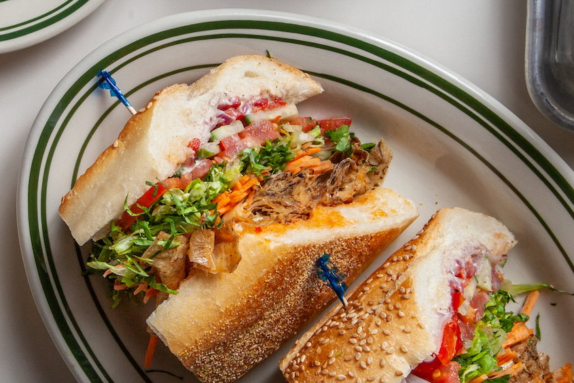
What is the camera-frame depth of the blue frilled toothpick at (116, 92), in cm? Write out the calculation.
Edge pixels: (101, 70), (133, 114)
Physical size across the line of sight ≈ 2.5 cm
Size in pixels = √((133 - 101)² + (114 - 70)²) = 54 px
Focal length ≈ 1370 px
Distance = focal length · physical size / size in pixels = 1370 · 2.5 / 54 = 63.4 cm
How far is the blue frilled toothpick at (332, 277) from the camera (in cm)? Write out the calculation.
Edge pixels: (315, 262), (347, 304)
Physical size across the line of sight ≈ 2.5 cm
Size in pixels = √((347 - 315)² + (304 - 262)²) = 53 px
Distance = focal length · physical size / size in pixels = 1370 · 2.5 / 53 = 64.6 cm
